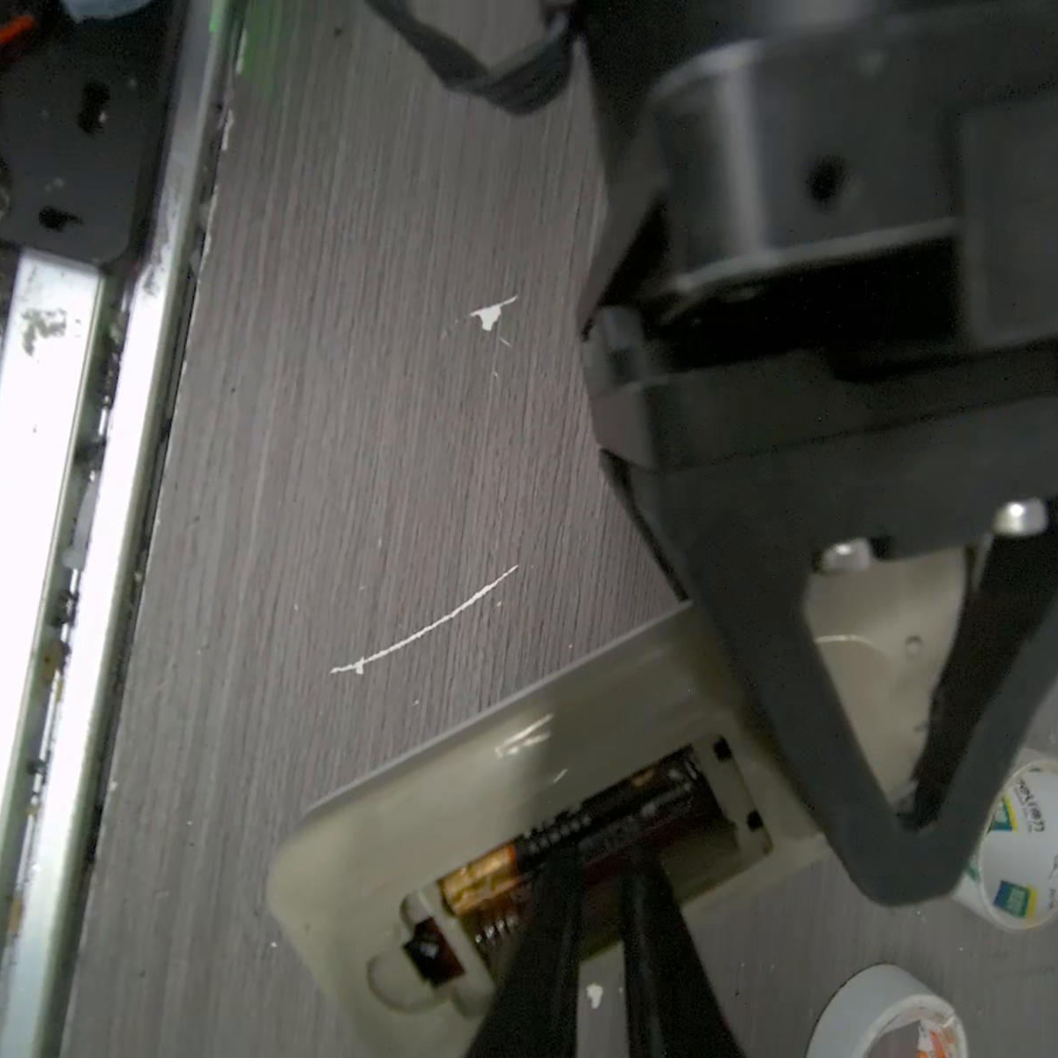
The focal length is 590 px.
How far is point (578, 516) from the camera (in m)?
0.261
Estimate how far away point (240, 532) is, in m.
0.214
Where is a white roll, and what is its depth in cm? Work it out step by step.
Position in the image: (883, 1001)
Edge pixels: (823, 1010), (954, 1010)
Size in pixels = 954 - 823 = 131 px
True size ~ 7.2 cm
Distance = focal length * true size / size in pixels = 590 * 7.2 / 131 = 32.4 cm
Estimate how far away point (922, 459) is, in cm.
6.3
